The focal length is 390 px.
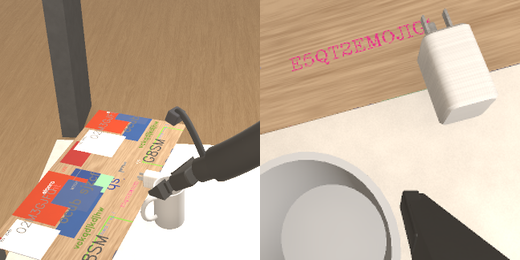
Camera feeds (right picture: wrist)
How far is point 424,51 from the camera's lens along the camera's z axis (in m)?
0.218

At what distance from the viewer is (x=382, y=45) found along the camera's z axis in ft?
0.828

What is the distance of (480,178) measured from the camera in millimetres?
236

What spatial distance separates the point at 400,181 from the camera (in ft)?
0.767

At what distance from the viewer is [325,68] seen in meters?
0.248

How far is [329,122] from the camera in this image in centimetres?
24.1
